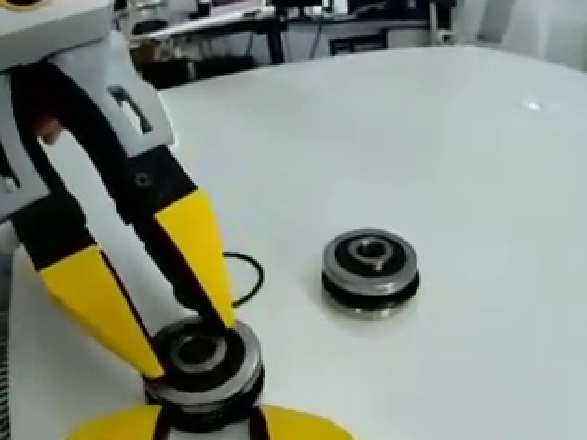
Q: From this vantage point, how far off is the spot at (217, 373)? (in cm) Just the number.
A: 11.8
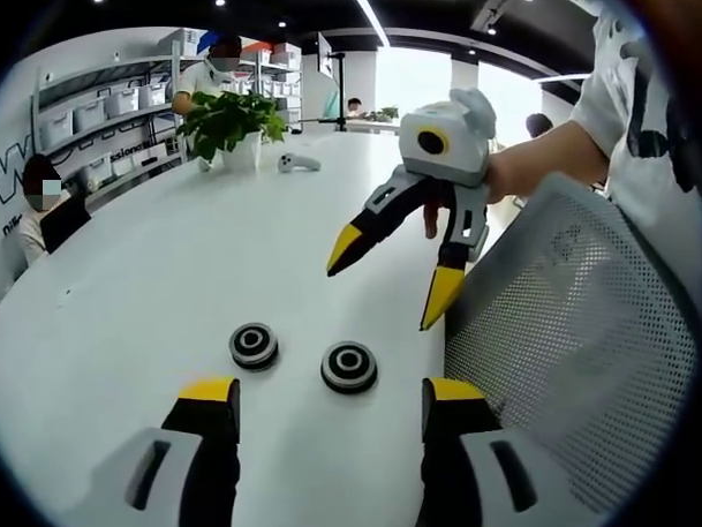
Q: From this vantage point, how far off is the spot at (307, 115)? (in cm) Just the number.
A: 449.6
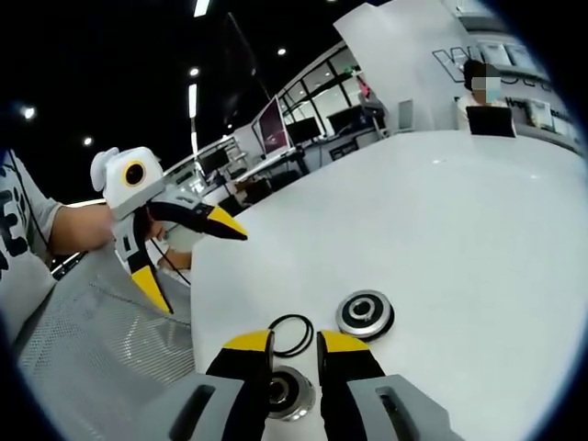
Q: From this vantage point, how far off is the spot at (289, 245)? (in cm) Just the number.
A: 30.2
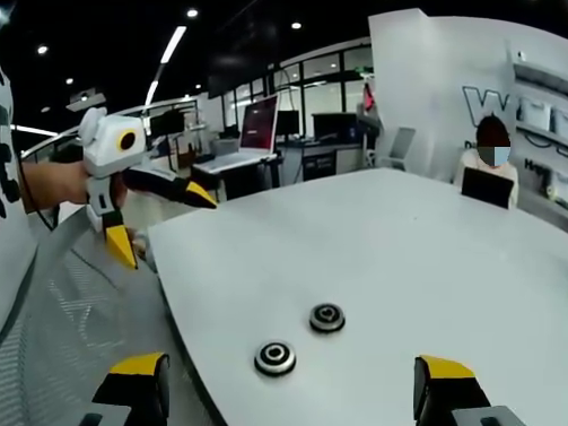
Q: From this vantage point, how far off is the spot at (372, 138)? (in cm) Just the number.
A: 238.8
